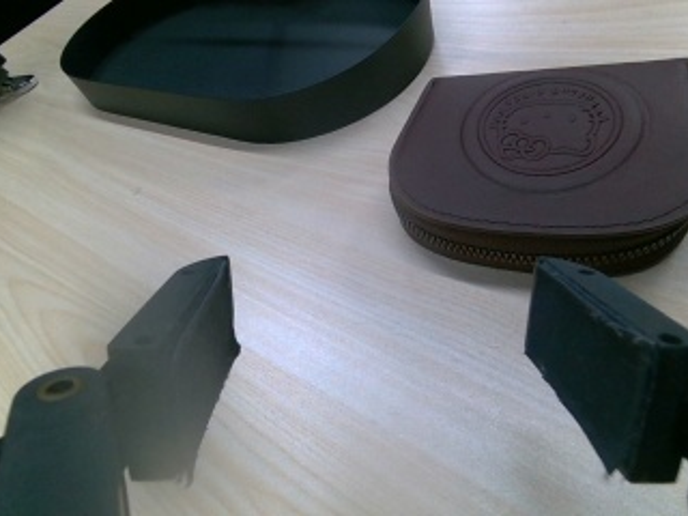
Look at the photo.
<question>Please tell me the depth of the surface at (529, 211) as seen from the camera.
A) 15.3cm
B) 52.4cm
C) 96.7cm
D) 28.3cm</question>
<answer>A</answer>
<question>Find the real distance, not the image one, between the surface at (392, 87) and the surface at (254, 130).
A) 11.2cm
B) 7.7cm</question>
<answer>B</answer>
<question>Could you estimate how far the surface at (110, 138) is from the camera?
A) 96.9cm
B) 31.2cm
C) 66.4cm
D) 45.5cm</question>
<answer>B</answer>
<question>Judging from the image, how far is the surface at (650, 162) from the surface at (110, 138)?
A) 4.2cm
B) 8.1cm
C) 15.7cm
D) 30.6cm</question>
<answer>D</answer>
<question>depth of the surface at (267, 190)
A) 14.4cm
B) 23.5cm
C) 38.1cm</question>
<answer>B</answer>
